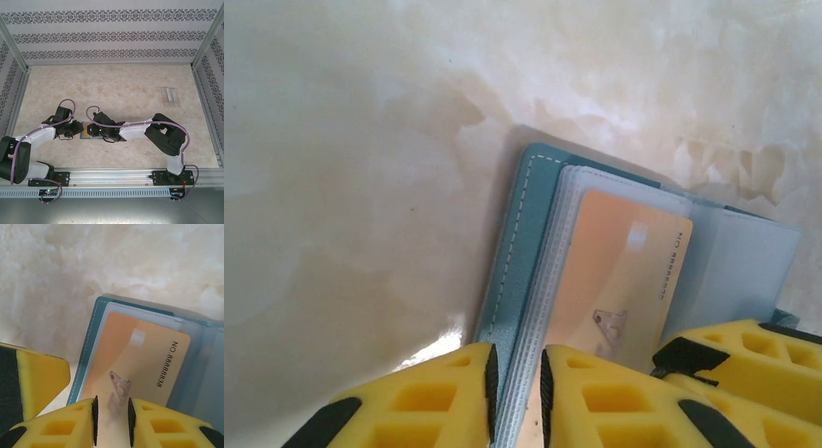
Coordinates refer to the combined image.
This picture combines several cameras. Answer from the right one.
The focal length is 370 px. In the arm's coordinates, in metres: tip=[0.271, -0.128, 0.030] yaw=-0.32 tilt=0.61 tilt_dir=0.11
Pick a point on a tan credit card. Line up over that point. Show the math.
Tan credit card: pixel (616, 270)
Going straight down, the gripper lands at: (498, 341)
Offset right in the picture ≈ 0.041 m
Offset up in the picture ≈ 0.014 m
Picture right, in the arm's axes = (cos(yaw), sin(yaw)) = (cos(-0.32), sin(-0.32)) = (0.949, -0.315)
Picture up, in the arm's axes = (-sin(yaw), cos(yaw)) = (0.315, 0.949)
Move = offset right × picture right + offset up × picture up = 0.041 × (0.949, -0.315) + 0.014 × (0.315, 0.949) = (0.043, 0.000) m
Target = tip + move = (0.271, -0.128) + (0.043, 0.000) = (0.314, -0.128) m
Distance to move = √(0.043² + 0.000²) = 0.043 m
Lined up before the move (within 0.02 m)? 0.043 ≥ 0.02, so no
